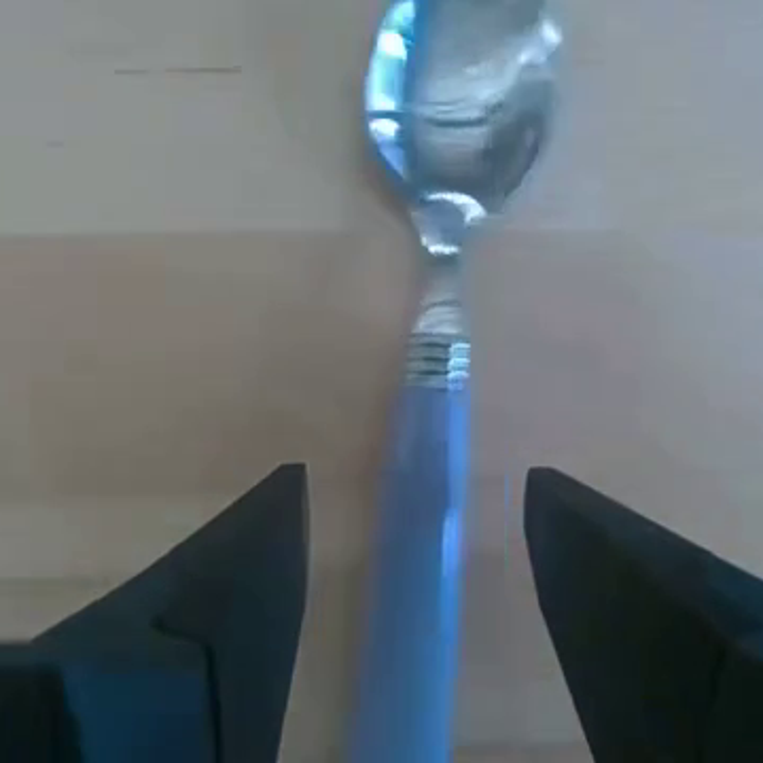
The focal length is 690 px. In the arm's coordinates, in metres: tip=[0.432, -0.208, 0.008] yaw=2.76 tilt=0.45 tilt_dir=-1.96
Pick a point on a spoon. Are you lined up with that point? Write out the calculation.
Spoon: at (460, 75)
Going straight down, the gripper lands at: (427, 494)
Error right in the image: about 0.006 m
Error up in the image: about 0.076 m
Image right, in the arm's axes = (cos(yaw), sin(yaw)) = (cos(2.76), sin(2.76)) = (-0.928, 0.372)
Image up, in the arm's axes = (-sin(yaw), cos(yaw)) = (-0.372, -0.928)
Move = error right * image right + error up * image up = 0.006 * (-0.928, 0.372) + 0.076 * (-0.372, -0.928) = (-0.034, -0.068) m
Goal = tip + move = (0.432, -0.208) + (-0.034, -0.068) = (0.398, -0.276) m
Distance to move = sqrt((-0.034)^2 + (-0.068)^2) = 0.076 m
Lined up (within 0.02 m)? 0.076 >= 0.02, so no
